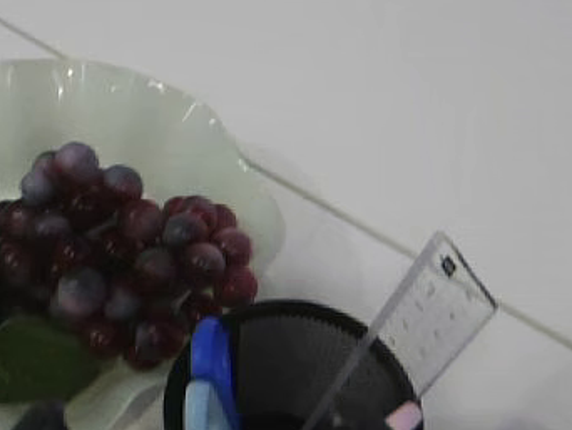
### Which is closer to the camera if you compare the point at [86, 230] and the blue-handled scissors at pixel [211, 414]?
Closer: the blue-handled scissors at pixel [211, 414]

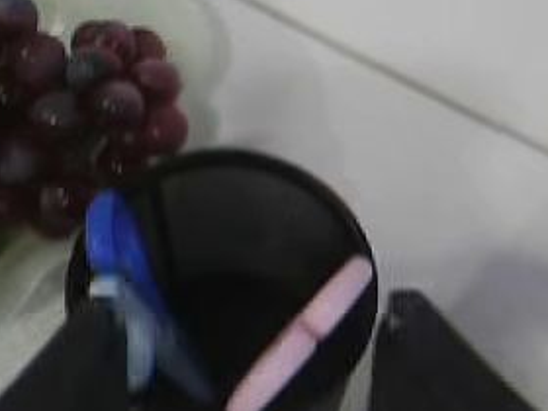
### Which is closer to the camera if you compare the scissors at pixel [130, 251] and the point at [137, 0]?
Closer: the scissors at pixel [130, 251]

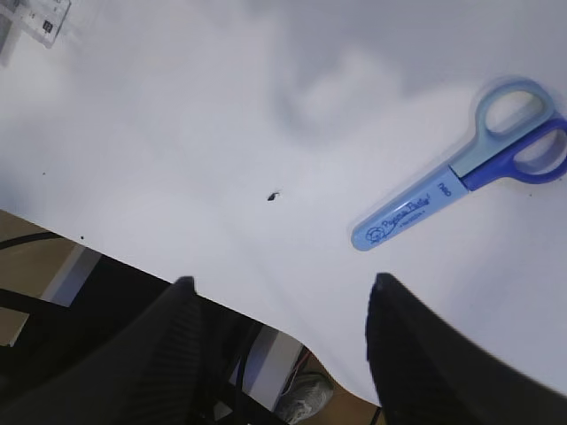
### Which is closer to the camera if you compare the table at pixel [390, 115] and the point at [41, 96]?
Closer: the table at pixel [390, 115]

